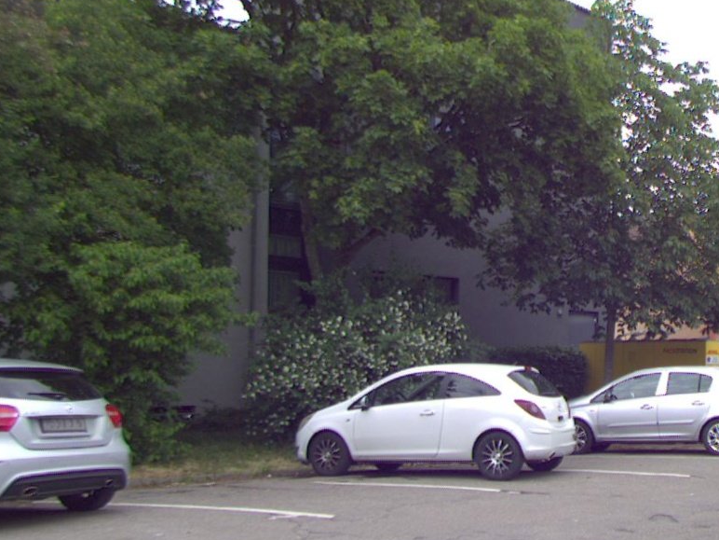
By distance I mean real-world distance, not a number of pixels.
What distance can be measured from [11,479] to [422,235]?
1627 cm

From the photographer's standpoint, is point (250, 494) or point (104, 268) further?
point (104, 268)

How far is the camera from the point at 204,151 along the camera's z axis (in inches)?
560

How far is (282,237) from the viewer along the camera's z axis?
2274cm

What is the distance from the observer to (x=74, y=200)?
42.1 ft

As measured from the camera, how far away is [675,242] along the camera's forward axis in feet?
57.2

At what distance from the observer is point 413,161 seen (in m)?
14.1

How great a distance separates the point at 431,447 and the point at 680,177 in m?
9.54

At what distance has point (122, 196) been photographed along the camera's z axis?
13291mm

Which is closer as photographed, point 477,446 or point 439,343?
point 477,446

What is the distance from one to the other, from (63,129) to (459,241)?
9557mm

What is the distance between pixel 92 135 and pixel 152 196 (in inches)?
41.2

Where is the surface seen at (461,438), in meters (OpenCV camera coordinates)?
(1.28, 2.04, 11.58)

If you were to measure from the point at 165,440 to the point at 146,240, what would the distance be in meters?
3.97

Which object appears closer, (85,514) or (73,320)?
(85,514)

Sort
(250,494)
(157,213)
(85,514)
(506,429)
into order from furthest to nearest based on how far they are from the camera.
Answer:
(157,213)
(506,429)
(250,494)
(85,514)

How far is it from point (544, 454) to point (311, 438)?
3369 mm

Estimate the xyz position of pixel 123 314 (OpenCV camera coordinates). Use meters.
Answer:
(-2.92, 0.58, 12.68)

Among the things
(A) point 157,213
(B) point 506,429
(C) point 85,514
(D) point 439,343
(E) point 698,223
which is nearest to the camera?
(C) point 85,514

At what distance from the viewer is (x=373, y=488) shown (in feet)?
34.4

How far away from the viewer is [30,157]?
42.6 feet

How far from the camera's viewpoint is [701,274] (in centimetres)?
1811

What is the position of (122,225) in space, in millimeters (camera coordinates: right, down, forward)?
(-2989, -529, 13050)
